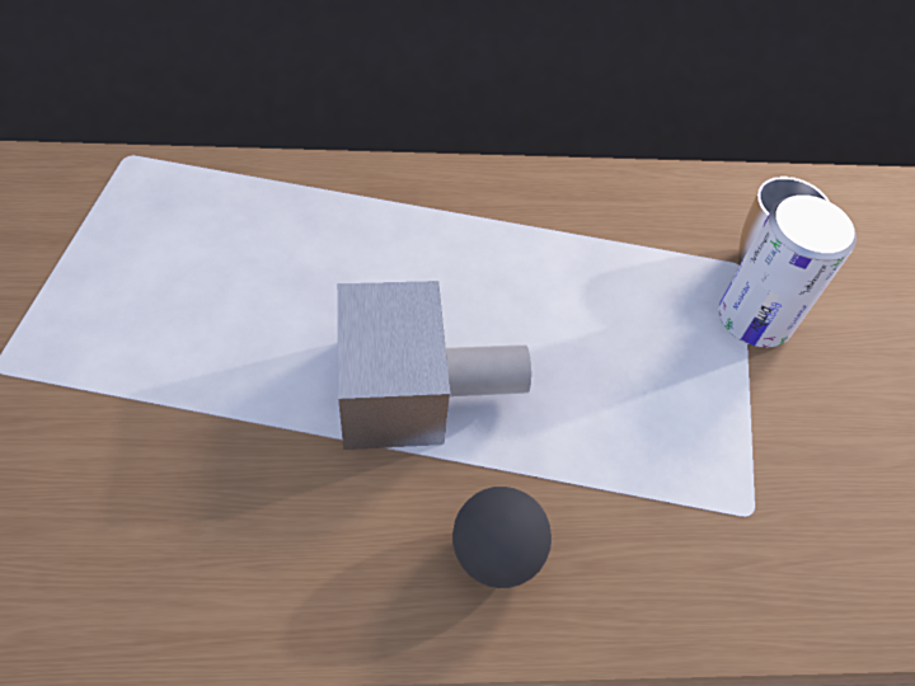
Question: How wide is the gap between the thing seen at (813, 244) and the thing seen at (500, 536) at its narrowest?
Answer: 255 mm

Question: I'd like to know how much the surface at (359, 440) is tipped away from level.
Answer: 90°

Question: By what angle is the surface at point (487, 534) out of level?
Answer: 30°

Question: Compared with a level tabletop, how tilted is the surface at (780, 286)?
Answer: 90°

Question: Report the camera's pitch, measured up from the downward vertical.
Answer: 35°

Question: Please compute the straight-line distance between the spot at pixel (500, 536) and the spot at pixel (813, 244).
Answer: 319 mm

